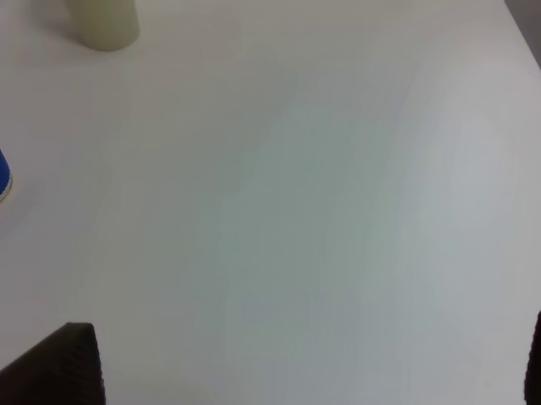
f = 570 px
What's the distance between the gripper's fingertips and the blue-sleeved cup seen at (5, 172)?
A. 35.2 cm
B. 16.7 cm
A
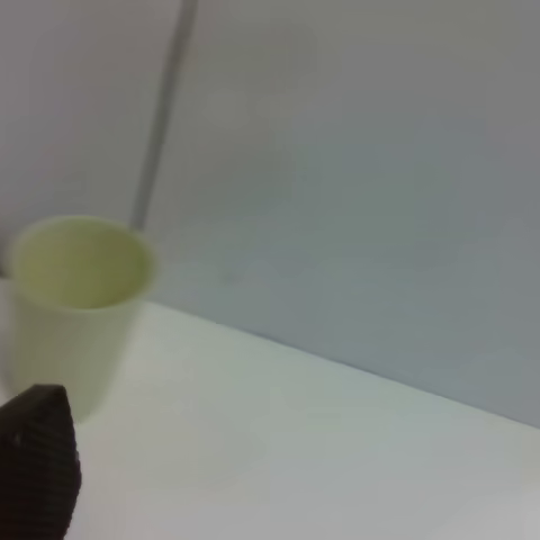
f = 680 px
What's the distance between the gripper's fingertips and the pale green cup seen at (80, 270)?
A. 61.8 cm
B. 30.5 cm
B
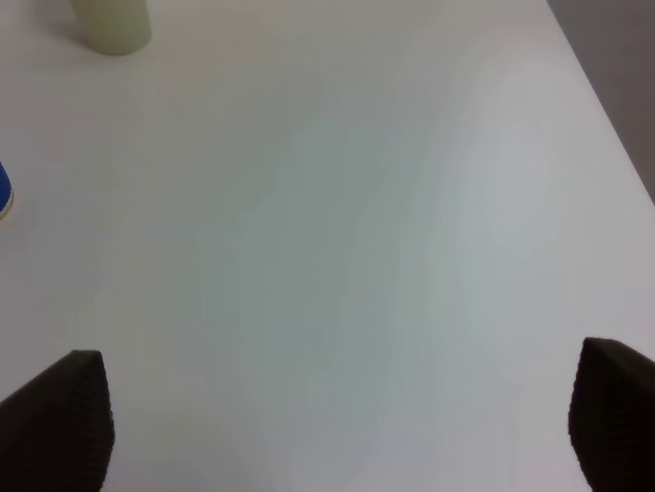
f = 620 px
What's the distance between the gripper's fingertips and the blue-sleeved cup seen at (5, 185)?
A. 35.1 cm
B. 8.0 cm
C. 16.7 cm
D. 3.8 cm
A
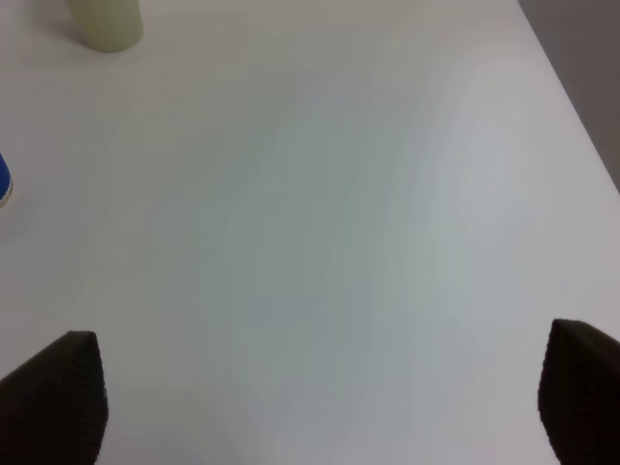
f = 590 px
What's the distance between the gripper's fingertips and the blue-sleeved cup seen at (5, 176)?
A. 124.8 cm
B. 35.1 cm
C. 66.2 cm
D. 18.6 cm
B
